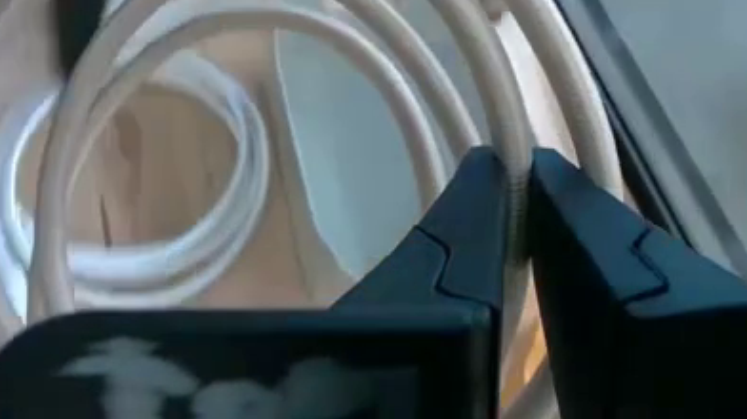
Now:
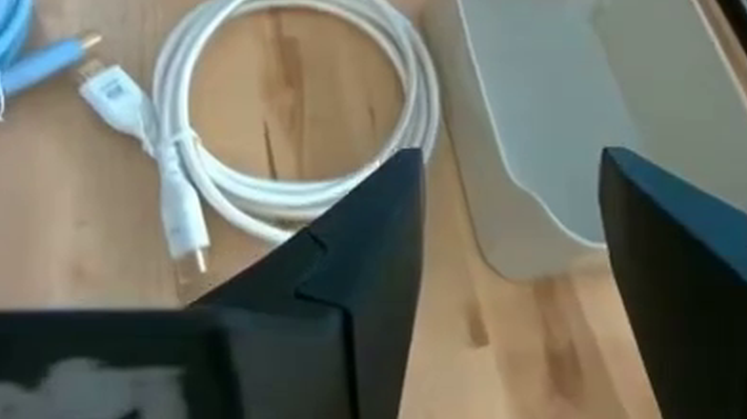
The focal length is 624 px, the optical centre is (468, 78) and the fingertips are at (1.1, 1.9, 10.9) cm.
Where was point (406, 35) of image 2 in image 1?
[238, 101]
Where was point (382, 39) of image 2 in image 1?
[215, 106]
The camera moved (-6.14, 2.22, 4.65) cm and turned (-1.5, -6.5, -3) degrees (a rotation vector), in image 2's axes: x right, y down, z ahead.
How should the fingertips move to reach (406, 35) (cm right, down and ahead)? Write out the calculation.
In image 1: (238, 101)
Lens distortion: small
Without the rotation = (238, 101) rotated by (1.5, 6.5, 3) degrees = (315, 74)
Disparity in x = 315 - 406 = -91 px
Pixels from centre = 315 - 468 = -153 px
Depth = (focal length * move right - pixels from centre * move ahead) / disparity = (624 * (-6.14) - (-153) * 4.65) / (-91) = (-3831.36 - (-711.45)) / (-91) = -3119.91 / (-91) = 34.3 cm
Right of the camera = (x - centre x) * depth / focal length = (406 - 468) * 34.3 / 624 = -3.4 cm
Down from the camera = (y - centre y) * depth / focal length = (35 - 78) * 34.3 / 624 = -2.4 cm
From the fingertips = (right, down, depth) - fingertips = (-3.4, -2.4, 34.3) - (1.1, 1.9, 10.9) = (-4.5, -4.3, 23.4) cm
Would the fingertips close on that exact spot? no
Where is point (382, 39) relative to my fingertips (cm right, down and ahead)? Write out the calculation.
In image 1: (215, 106)
Lens distortion: small
Without the rotation = (215, 106) rotated by (1.5, 6.5, 3) degrees = (294, 78)
Disparity in x = 294 - 382 = -88 px
Pixels from centre = 294 - 468 = -174 px
Depth = (focal length * move right - pixels from centre * move ahead) / disparity = (624 * (-6.14) - (-174) * 4.65) / (-88) = (-3831.36 - (-809.1)) / (-88) = -3022.26 / (-88) = 34.3 cm
Right of the camera = (x - centre x) * depth / focal length = (382 - 468) * 34.3 / 624 = -4.7 cm
Down from the camera = (y - centre y) * depth / focal length = (39 - 78) * 34.3 / 624 = -2.1 cm
From the fingertips = (right, down, depth) - fingertips = (-4.7, -2.1, 34.3) - (1.1, 1.9, 10.9) = (-5.8, -4.0, 23.4) cm
Would the fingertips close on that exact spot? no
